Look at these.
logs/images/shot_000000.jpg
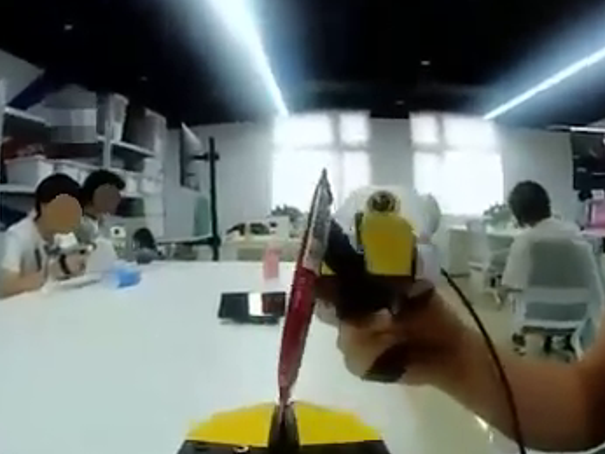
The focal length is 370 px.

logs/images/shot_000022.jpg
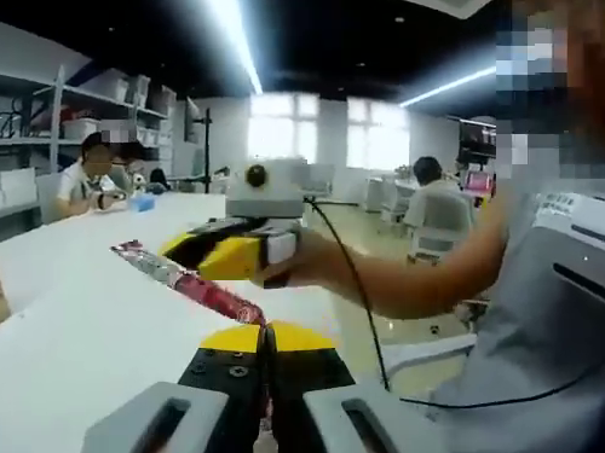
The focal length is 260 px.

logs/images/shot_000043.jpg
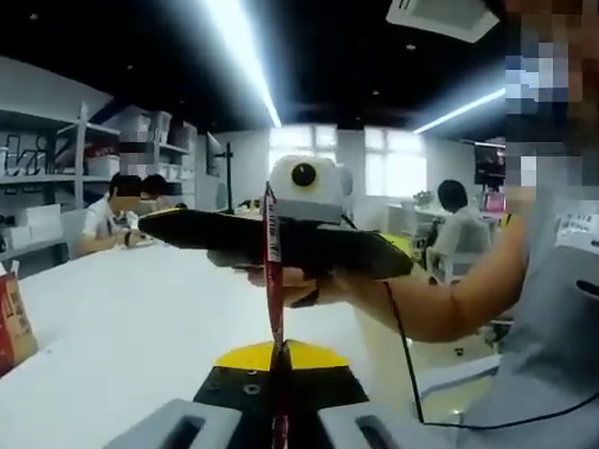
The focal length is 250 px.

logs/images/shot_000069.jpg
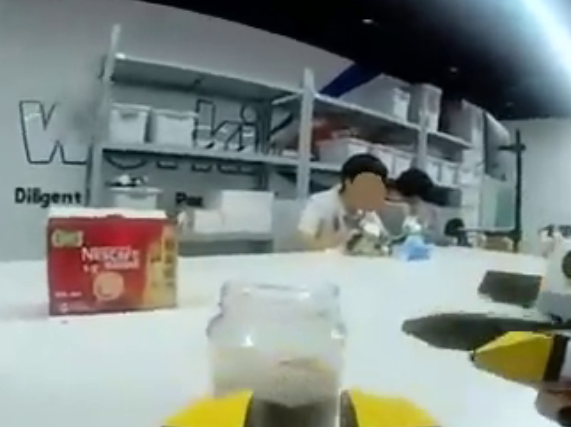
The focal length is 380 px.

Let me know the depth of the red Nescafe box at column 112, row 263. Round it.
roughly 0.6 m
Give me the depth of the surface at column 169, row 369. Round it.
roughly 0.4 m
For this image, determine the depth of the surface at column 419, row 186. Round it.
roughly 2.7 m
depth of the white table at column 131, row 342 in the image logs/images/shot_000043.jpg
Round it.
roughly 0.4 m
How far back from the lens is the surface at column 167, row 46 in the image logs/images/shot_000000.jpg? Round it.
roughly 3.1 m
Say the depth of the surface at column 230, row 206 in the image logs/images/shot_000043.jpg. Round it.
roughly 2.2 m
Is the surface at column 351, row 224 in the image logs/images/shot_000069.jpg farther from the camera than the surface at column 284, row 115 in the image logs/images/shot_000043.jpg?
no
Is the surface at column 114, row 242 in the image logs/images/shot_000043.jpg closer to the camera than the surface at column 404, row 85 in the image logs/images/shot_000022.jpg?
yes
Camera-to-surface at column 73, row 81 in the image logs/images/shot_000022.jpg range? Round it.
roughly 1.8 m
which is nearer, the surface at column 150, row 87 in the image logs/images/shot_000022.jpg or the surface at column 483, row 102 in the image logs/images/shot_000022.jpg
the surface at column 150, row 87 in the image logs/images/shot_000022.jpg
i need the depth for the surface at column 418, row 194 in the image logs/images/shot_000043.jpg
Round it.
roughly 4.7 m
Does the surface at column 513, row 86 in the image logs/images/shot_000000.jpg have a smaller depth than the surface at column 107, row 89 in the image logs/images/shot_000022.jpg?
no
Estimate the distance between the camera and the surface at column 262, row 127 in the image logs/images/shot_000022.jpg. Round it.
roughly 4.8 m
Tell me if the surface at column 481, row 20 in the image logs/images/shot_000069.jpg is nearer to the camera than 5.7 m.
yes
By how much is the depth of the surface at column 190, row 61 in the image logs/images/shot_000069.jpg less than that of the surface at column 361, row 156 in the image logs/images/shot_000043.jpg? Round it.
2.2 m
